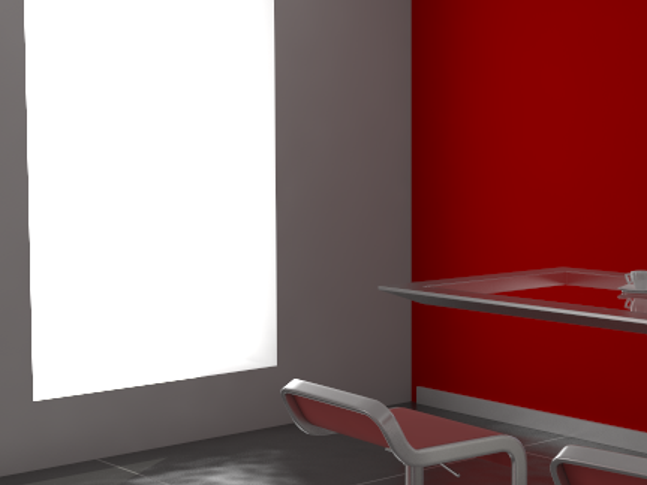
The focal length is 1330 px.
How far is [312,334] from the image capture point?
21.9 ft

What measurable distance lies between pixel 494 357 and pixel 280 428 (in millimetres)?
1126

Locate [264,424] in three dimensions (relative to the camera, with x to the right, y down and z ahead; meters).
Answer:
(-0.29, 0.89, 6.51)

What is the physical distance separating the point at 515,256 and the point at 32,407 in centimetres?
240

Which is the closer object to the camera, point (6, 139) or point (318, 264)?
point (6, 139)

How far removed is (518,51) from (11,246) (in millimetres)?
2560

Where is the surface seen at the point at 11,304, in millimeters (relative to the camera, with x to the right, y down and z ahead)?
(-1307, 260, 5629)

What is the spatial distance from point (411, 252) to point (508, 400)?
991 mm

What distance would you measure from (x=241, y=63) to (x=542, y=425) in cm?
232

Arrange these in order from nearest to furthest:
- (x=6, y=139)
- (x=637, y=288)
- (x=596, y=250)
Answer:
(x=637, y=288), (x=6, y=139), (x=596, y=250)

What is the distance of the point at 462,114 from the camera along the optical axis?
671cm

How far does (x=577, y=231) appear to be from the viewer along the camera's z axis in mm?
6167

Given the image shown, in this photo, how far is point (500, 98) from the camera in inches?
256

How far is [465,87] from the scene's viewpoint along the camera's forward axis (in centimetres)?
669

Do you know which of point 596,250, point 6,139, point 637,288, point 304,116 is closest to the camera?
point 637,288

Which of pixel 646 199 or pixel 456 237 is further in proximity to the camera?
pixel 456 237

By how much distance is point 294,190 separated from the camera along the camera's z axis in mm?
6541

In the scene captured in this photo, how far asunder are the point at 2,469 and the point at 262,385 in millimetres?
1375

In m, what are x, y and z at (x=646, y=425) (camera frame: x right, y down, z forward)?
(1.45, 0.82, 5.92)

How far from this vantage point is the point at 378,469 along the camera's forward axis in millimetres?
5686

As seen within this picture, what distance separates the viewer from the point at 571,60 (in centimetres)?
614

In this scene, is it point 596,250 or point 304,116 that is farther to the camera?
point 304,116

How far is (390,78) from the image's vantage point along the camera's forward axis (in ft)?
22.6
